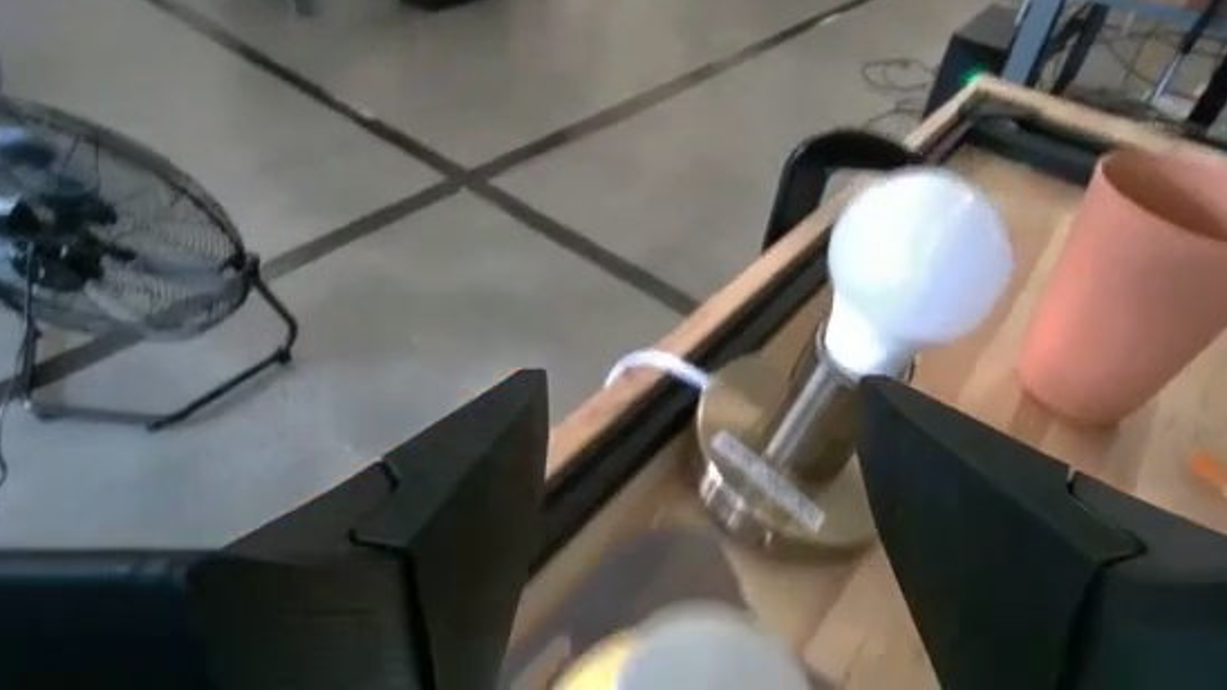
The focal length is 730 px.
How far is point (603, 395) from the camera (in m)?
0.343
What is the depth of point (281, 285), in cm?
164.9
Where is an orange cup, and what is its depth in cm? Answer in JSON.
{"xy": [1185, 240], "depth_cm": 29.2}
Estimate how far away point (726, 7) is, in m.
3.584
